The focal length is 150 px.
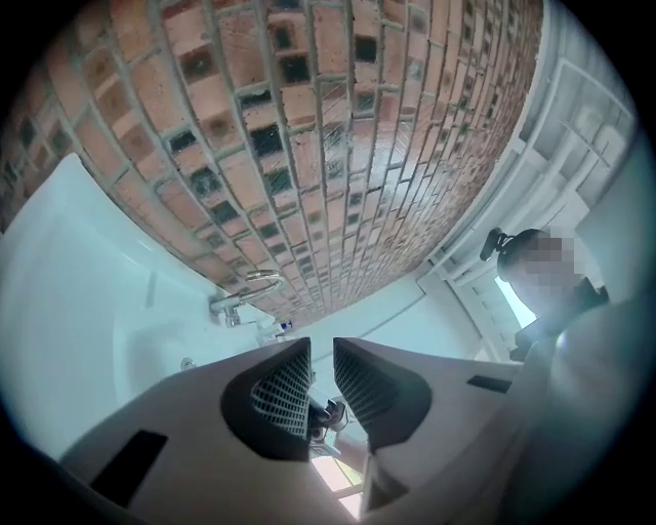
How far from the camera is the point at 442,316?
1583mm

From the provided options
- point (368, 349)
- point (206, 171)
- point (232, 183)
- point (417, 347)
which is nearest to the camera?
point (368, 349)

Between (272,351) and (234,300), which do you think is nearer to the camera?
(272,351)

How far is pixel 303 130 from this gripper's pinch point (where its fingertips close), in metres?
0.289

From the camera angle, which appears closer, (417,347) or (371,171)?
(371,171)

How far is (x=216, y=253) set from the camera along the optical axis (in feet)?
1.115

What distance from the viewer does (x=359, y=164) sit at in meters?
0.312

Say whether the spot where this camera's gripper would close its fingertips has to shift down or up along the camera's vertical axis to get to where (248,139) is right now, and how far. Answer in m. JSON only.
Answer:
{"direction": "up", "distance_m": 0.238}

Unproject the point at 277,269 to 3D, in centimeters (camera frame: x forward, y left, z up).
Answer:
(51.2, 15.4, -3.4)

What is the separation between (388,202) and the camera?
1.550ft

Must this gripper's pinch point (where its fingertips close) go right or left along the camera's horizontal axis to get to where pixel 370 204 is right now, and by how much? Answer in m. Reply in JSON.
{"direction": "right", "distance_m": 0.137}

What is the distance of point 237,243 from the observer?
0.348m

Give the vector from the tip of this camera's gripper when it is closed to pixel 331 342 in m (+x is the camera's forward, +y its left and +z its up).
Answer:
(1.434, -0.087, -0.853)

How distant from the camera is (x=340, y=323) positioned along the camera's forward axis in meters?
1.642

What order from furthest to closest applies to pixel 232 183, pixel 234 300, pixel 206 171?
pixel 234 300 → pixel 232 183 → pixel 206 171

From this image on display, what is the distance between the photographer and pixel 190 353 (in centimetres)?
33.0

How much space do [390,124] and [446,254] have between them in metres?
1.686

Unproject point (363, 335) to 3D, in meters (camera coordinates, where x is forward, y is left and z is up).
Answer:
(1.564, -0.444, -0.843)

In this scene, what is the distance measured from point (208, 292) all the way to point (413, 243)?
3.698ft

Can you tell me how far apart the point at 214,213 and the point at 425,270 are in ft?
7.639

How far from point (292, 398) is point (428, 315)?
2103 mm

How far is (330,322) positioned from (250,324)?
1.162 m

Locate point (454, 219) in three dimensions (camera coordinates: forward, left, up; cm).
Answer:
(101.4, -107.1, 31.9)

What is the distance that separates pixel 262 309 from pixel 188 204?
638 millimetres

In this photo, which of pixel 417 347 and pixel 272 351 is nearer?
pixel 272 351

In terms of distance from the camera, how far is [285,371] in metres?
0.077

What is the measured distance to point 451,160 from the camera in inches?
16.18
